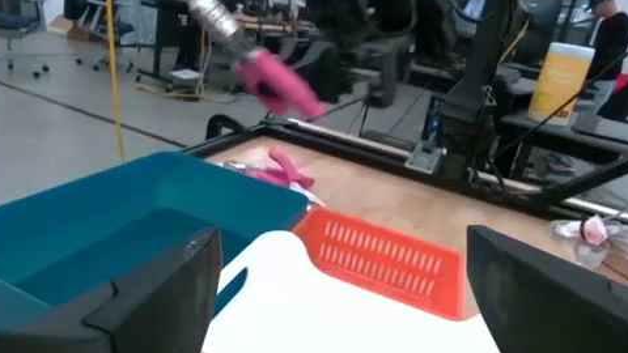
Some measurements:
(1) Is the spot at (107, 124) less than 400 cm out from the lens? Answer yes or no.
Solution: yes
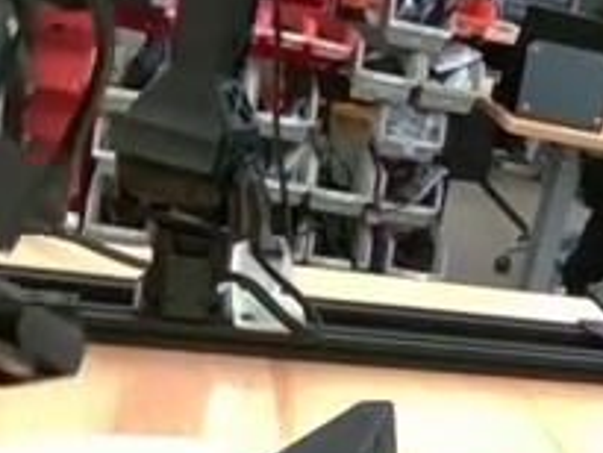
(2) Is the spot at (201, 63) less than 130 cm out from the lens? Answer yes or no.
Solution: yes
